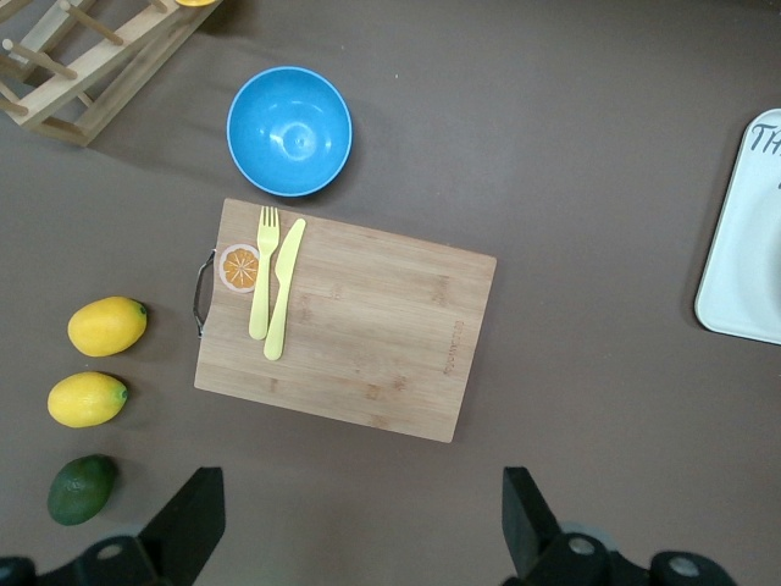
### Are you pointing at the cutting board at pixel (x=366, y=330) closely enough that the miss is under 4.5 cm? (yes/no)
yes

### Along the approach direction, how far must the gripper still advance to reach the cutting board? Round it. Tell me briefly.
Estimated 41 cm.

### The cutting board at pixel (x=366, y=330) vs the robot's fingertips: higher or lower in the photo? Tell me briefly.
In the photo, the cutting board at pixel (x=366, y=330) appears higher than the robot's fingertips.

